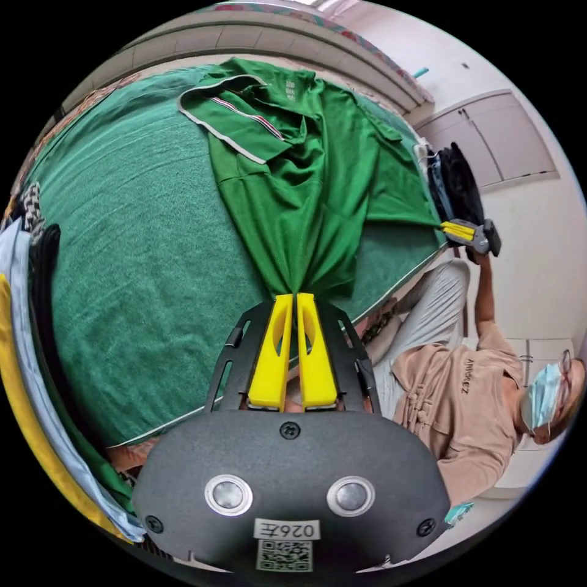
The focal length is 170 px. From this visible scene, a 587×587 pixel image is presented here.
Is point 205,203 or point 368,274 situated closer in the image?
point 205,203

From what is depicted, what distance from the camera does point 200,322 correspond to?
0.652ft

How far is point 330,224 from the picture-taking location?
0.894 feet

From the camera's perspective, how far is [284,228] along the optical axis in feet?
0.772

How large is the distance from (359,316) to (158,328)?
319 millimetres

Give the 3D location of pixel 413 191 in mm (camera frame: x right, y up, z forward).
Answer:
(423, 383, 456)

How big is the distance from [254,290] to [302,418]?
0.198 m

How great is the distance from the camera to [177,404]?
0.174 meters

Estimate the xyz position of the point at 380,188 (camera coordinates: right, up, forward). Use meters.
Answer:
(0.233, 0.299, 0.380)

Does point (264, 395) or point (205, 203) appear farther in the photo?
point (205, 203)

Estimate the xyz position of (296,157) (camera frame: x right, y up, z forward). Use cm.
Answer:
(0.3, 25.1, 24.6)

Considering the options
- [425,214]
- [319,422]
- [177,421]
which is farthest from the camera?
[425,214]

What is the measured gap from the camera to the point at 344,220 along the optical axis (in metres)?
0.290

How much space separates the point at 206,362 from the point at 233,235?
0.173 meters

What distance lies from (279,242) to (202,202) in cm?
12.8

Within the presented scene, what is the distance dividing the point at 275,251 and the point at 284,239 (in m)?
0.024

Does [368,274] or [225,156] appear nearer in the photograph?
[225,156]

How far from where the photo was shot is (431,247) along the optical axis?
48.8 cm

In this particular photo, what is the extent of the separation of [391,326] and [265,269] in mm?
580

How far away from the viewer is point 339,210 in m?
0.290

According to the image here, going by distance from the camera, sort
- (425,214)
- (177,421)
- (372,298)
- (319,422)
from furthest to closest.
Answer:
(425,214), (372,298), (177,421), (319,422)

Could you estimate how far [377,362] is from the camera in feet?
1.756

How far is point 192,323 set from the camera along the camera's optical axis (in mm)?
194
